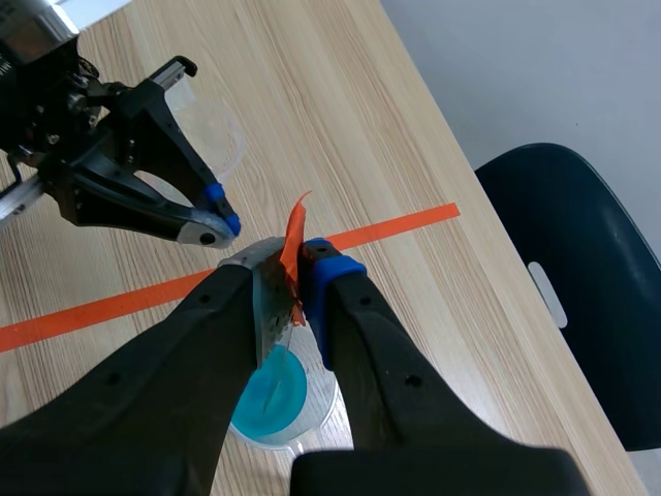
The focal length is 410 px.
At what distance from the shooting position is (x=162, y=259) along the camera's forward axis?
1.284 feet

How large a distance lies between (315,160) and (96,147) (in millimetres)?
310

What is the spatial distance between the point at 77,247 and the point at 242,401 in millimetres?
207

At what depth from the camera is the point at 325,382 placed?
40.0 cm

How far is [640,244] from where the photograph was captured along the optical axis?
542 millimetres

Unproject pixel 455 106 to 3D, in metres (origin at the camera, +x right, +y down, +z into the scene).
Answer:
(0.313, -0.365, 1.057)

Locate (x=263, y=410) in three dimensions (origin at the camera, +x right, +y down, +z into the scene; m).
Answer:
(-0.065, 0.147, 0.359)

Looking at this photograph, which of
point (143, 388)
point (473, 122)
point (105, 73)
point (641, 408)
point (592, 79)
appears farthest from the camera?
point (473, 122)

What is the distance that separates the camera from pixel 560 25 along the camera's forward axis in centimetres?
81.5

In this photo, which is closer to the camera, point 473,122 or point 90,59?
point 90,59

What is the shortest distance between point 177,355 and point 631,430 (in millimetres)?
659

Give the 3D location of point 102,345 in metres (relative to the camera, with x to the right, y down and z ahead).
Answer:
(-0.203, 0.086, 0.346)

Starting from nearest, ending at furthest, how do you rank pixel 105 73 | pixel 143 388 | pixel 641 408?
1. pixel 143 388
2. pixel 105 73
3. pixel 641 408

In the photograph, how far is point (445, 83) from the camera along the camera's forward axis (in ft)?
3.296

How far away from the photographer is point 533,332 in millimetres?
518

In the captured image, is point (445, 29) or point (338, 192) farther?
point (445, 29)

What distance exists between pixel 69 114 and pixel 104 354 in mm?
220

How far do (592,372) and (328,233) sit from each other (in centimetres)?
43.0

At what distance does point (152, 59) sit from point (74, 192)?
0.341 meters

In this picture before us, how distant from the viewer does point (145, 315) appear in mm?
367

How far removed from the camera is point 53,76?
0.193 m

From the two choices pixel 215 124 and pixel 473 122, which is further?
pixel 473 122

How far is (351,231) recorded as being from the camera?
0.477 metres
